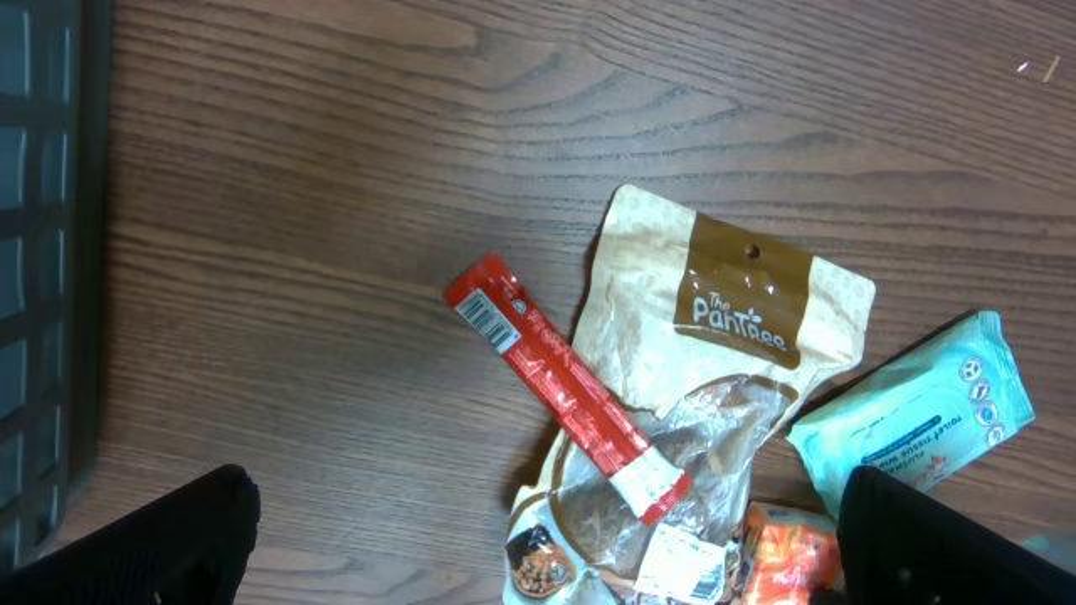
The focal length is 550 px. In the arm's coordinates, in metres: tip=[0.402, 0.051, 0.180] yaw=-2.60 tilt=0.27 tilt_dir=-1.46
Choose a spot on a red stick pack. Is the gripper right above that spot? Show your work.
Red stick pack: at (488, 296)
Where the gripper would land: (497, 298)
Gap right in the image ≈ -0.004 m
Gap up in the image ≈ 0.000 m
Image right, in the arm's axes = (cos(yaw), sin(yaw)) = (cos(-2.60), sin(-2.60)) = (-0.857, -0.516)
Image up, in the arm's axes = (-sin(yaw), cos(yaw)) = (0.516, -0.857)
Move = gap right × image right + gap up × image up = -0.004 × (-0.857, -0.516) + 0.000 × (0.516, -0.857) = (0.003, 0.002) m
New position = tip + move = (0.402, 0.051) + (0.003, 0.002) = (0.405, 0.053) m
Distance to move = √(0.003² + 0.002²) = 0.004 m
Lined up (within 0.02 m)? 0.004 < 0.02, so yes
